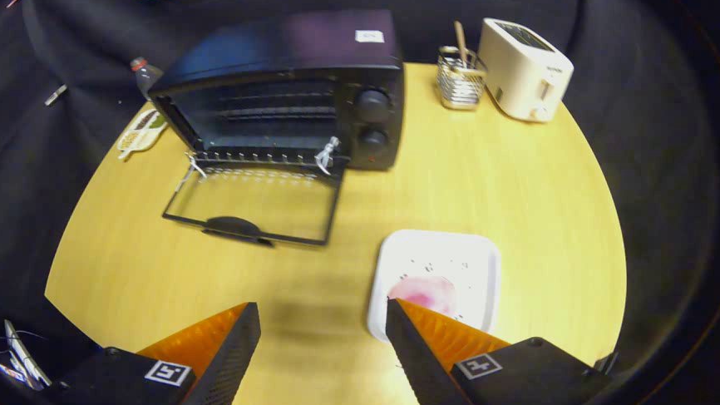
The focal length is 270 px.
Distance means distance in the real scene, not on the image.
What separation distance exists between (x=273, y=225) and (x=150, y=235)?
0.243 metres

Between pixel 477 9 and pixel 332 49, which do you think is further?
pixel 477 9

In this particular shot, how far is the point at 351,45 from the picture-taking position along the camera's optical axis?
0.871 feet

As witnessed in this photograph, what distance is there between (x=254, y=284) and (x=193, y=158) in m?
0.262

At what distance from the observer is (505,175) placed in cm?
40.4

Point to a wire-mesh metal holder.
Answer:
(459, 83)

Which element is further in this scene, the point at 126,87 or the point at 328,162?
the point at 126,87

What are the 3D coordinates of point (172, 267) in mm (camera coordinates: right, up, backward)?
(-282, -122, -327)

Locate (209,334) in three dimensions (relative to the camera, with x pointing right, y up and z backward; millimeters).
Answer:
(-67, -73, -96)

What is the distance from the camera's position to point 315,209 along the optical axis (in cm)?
38.2

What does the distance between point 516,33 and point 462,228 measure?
1.652 ft

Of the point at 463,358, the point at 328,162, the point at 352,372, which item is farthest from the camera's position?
the point at 328,162

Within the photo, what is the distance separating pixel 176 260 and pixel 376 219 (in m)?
0.314

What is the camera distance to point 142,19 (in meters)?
0.386

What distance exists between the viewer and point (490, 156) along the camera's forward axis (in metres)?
0.429

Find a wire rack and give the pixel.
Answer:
[269, 156]

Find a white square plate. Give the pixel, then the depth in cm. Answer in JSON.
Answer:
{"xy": [478, 262], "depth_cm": 31.7}

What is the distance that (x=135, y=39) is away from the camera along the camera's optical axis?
17.50 inches

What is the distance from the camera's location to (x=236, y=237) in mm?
356

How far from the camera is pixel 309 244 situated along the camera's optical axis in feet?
1.096
